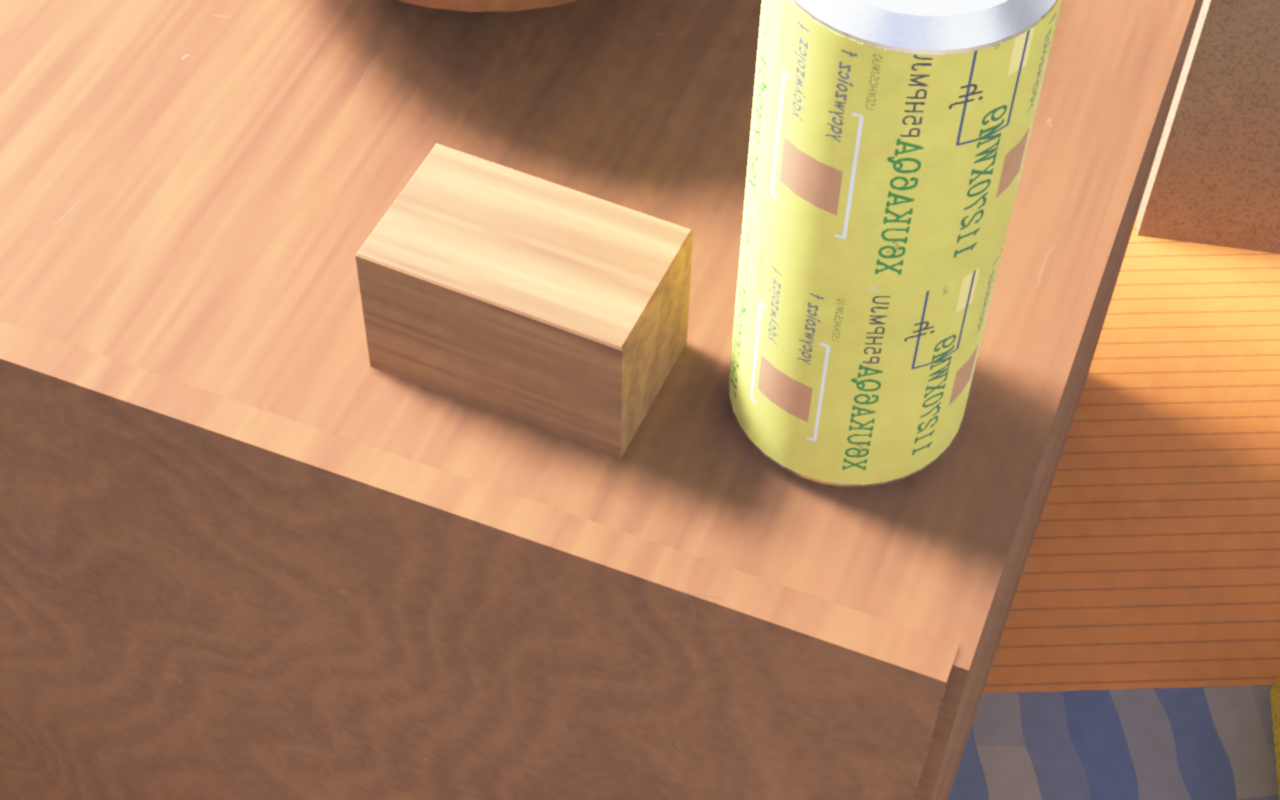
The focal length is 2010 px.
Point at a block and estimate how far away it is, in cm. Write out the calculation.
Position in the image: (526, 298)
Edges: (368, 237), (679, 353)
Span in pixels = sqrt((679 - 368)^2 + (353 - 237)^2) = 332 px
Physical span ≈ 7.6 cm
Depth = focal length * physical span / span in pixels = 2010 * 7.6 / 332 = 46.0 cm
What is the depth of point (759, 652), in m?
0.432
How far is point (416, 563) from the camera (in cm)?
45.9
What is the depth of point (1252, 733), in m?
0.781
